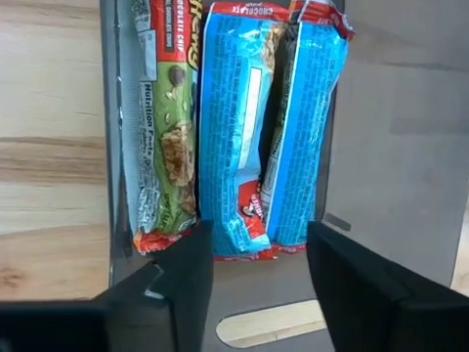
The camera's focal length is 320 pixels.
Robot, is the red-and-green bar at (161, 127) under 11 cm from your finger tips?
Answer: Yes.
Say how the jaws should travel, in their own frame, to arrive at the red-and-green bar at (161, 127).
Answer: Left: 4.0 cm, up: 3.0 cm and forward: 3.6 cm.
